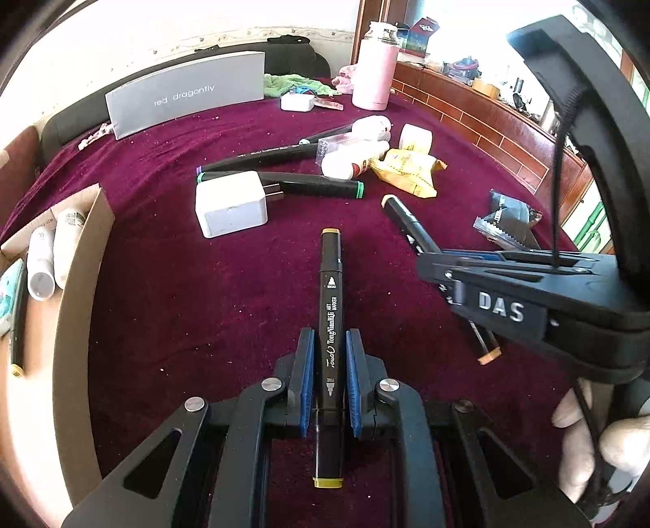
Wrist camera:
[request] Determine whether the orange-capped marker near (406, 219) is positioned at a distance of less than 9.6 in from the camera. Yes or no?
[reply] yes
[request] What's the camera depth reading for the surface at (434, 287)? Report lengths in inches.
[reply] roughly 6 in
[request] Does the gap between the lens and the surface at (414, 163) exceed 10 in? Yes or no?
[reply] no
[request] What is the direct line distance between the surface at (414, 163) and the surface at (392, 181)? Report lengths in inches.
[reply] roughly 1 in
[request] Who's closer to the camera, the surface at (389, 69) or the surface at (392, 181)?
[reply] the surface at (392, 181)
[request] From this vantage point, how far off is the surface at (332, 402)? Report lengths in inches.
[reply] roughly 4 in
[request] Not the pixel distance, the real one: how far is the surface at (401, 342) from the orange-capped marker near (406, 219)? Report lengths in inches.
[reply] roughly 3 in
[request] I need to know which is nearer the camera, the surface at (215, 84) or the surface at (401, 342).
[reply] the surface at (401, 342)
